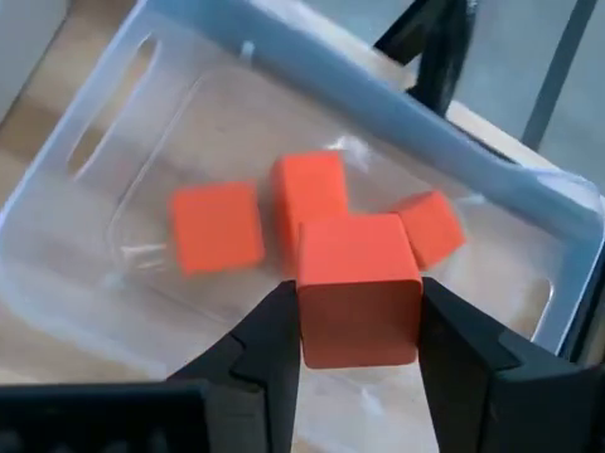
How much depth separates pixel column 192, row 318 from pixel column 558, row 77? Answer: roughly 47.0in
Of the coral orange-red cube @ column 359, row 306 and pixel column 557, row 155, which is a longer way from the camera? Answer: pixel column 557, row 155
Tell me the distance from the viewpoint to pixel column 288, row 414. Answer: roughly 3.5in
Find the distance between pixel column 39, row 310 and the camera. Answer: roughly 7.5in
